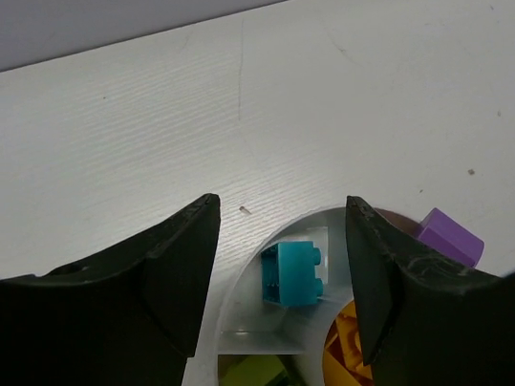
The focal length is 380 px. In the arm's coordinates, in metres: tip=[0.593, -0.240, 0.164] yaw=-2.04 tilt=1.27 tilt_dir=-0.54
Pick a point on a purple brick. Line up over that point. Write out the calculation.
Purple brick: at (448, 235)
Where the gripper would land: (248, 251)
Offset right in the image: about 0.094 m
Offset up in the image: about -0.004 m
Image right, in the arm's axes = (cos(yaw), sin(yaw)) = (cos(-2.04), sin(-2.04)) = (-0.452, -0.892)
Image up, in the arm's axes = (-sin(yaw), cos(yaw)) = (0.892, -0.452)
Move = offset right * image right + offset up * image up = 0.094 * (-0.452, -0.892) + (-0.004) * (0.892, -0.452) = (-0.046, -0.082) m
Target = tip + move = (0.593, -0.240) + (-0.046, -0.082) = (0.547, -0.322) m
Distance to move = sqrt((-0.046)^2 + (-0.082)^2) = 0.094 m
Lined up before moving (within 0.02 m)? 0.094 >= 0.02, so no
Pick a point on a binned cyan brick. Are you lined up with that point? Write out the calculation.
Binned cyan brick: at (293, 274)
Where the gripper would land: (248, 251)
Offset right in the image: about 0.015 m
Offset up in the image: about -0.024 m
Image right, in the arm's axes = (cos(yaw), sin(yaw)) = (cos(-2.04), sin(-2.04)) = (-0.452, -0.892)
Image up, in the arm's axes = (-sin(yaw), cos(yaw)) = (0.892, -0.452)
Move = offset right * image right + offset up * image up = 0.015 * (-0.452, -0.892) + (-0.024) * (0.892, -0.452) = (-0.028, -0.003) m
Target = tip + move = (0.593, -0.240) + (-0.028, -0.003) = (0.565, -0.243) m
Distance to move = sqrt((-0.028)^2 + (-0.003)^2) = 0.028 m
Lined up (within 0.02 m)? 0.028 >= 0.02, so no
